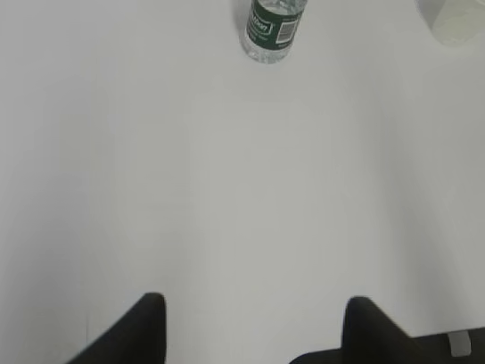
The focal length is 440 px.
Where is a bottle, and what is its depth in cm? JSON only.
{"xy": [272, 28], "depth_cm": 46.6}
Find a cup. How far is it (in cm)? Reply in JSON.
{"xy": [455, 23], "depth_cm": 54.7}
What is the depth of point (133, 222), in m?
0.412
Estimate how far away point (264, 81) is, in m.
0.505
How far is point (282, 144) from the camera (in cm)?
47.4
